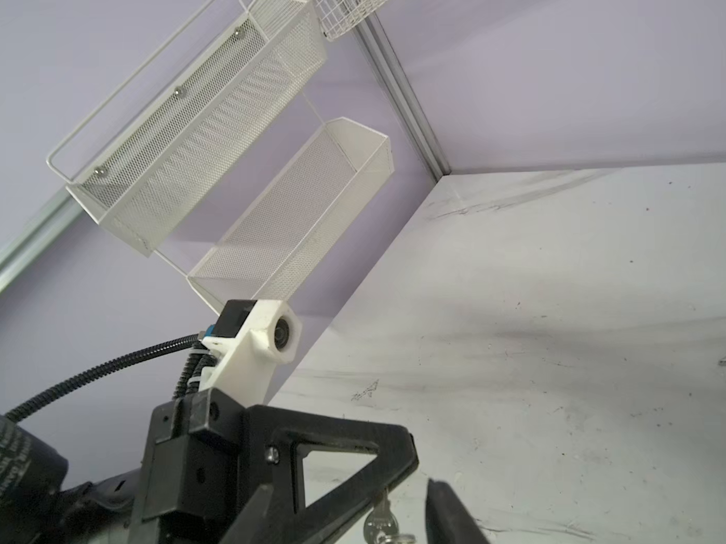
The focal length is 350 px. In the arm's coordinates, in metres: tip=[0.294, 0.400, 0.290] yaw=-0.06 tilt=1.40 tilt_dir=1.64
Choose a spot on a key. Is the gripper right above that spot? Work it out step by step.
Key: pixel (379, 524)
Spot straight below the gripper: below the image
Offset right in the image ≈ -0.023 m
Offset up in the image ≈ 0.017 m
Image right, in the arm's axes = (cos(yaw), sin(yaw)) = (cos(-0.06), sin(-0.06)) = (0.998, -0.060)
Image up, in the arm's axes = (-sin(yaw), cos(yaw)) = (0.060, 0.998)
Move = offset right × image right + offset up × image up = -0.023 × (0.998, -0.060) + 0.017 × (0.060, 0.998) = (-0.022, 0.018) m
Goal = tip + move = (0.294, 0.400) + (-0.022, 0.018) = (0.272, 0.418) m
Distance to move = √((-0.022)² + 0.018²) = 0.028 m
Lined up (within 0.02 m)? 0.028 ≥ 0.02, so no
